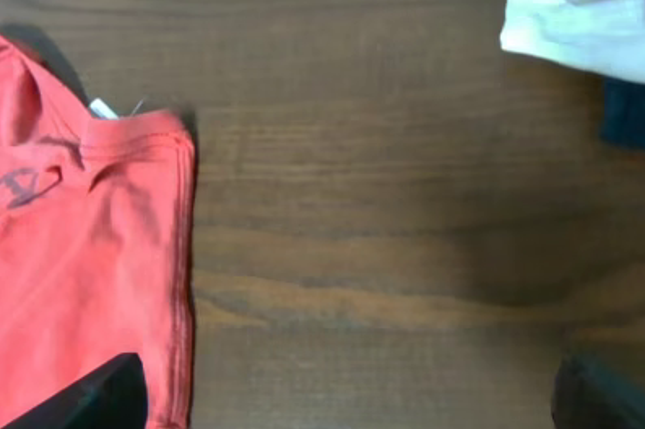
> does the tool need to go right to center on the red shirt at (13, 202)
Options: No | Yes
No
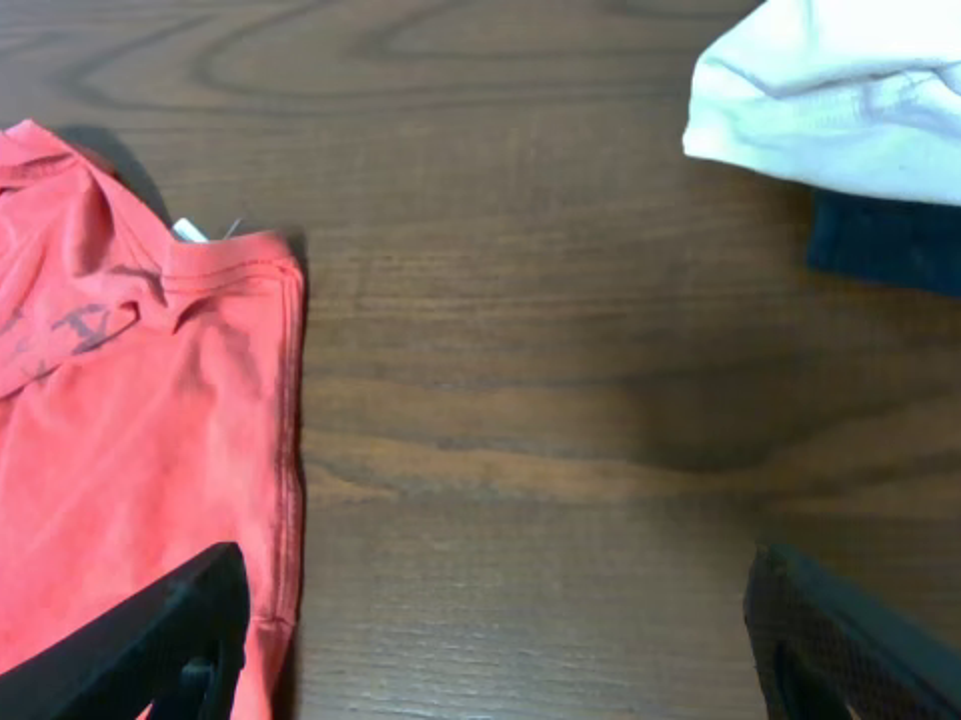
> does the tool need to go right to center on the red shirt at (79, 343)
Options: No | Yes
No
